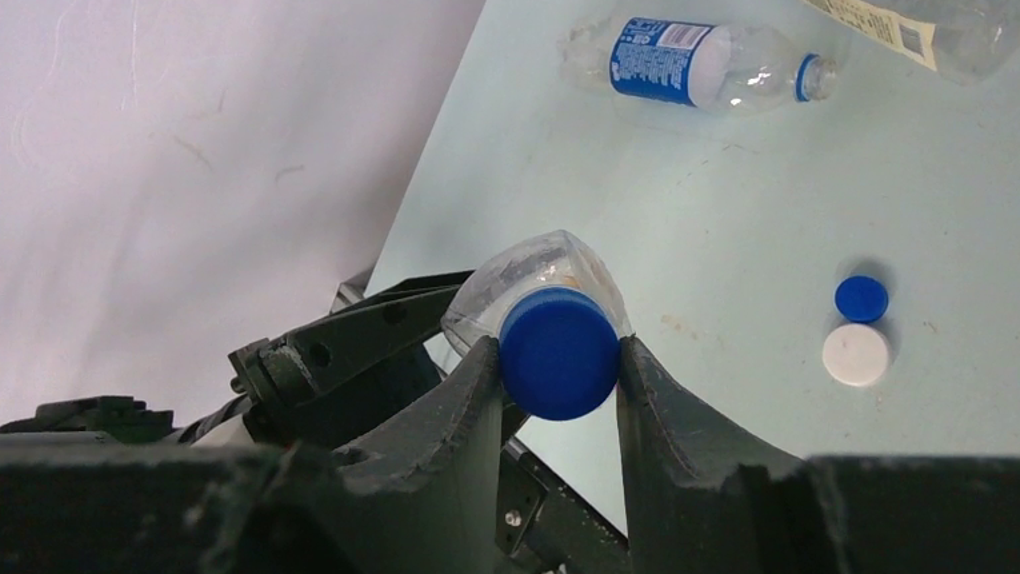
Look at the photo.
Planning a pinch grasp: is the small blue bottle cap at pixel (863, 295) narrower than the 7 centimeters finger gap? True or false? true
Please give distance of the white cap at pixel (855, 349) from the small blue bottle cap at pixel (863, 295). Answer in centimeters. 3.4
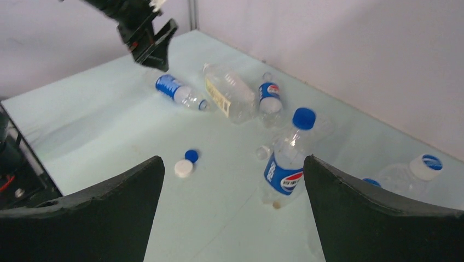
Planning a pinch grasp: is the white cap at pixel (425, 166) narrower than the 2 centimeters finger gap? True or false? false
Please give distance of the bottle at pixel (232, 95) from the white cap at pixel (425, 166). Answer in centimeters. 42.5
